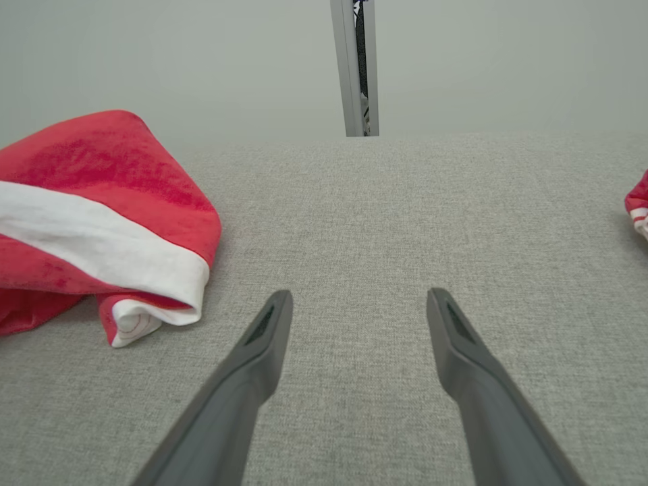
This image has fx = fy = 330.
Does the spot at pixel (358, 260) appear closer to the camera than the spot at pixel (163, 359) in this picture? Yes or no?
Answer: no
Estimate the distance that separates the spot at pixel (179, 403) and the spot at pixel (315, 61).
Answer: 61 cm
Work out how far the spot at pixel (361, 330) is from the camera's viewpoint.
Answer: 16 cm
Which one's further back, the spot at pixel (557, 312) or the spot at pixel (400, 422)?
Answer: the spot at pixel (557, 312)
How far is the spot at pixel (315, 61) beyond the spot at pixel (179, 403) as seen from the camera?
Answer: 47 cm
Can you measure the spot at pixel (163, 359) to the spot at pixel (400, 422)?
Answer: 12 cm
